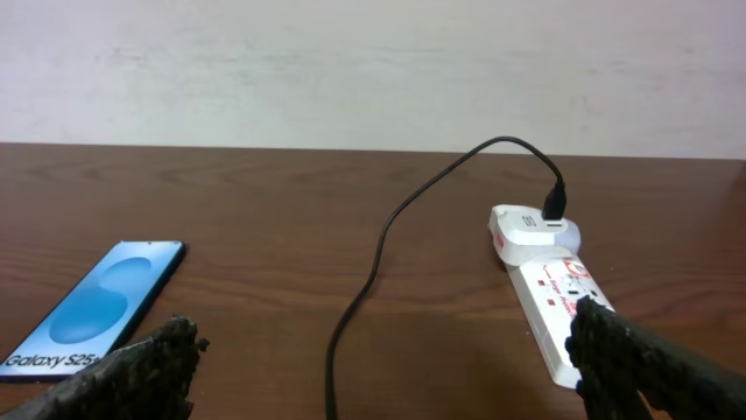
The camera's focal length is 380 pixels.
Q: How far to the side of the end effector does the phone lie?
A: left by 22.2 cm
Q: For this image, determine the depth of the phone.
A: 29.3 cm
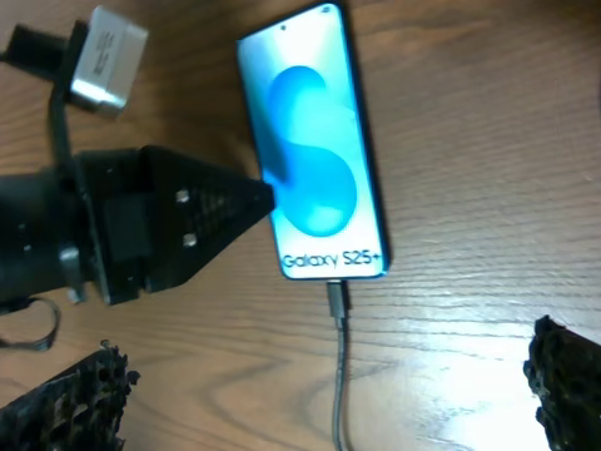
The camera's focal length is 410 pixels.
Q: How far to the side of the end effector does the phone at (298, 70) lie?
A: left by 0.8 cm
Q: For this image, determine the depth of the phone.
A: 23.3 cm
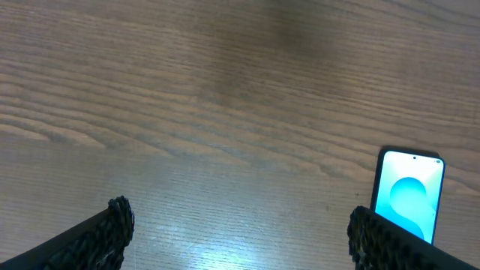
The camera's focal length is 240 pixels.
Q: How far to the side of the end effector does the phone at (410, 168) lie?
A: right by 19.2 cm
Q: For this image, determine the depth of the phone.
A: 27.5 cm
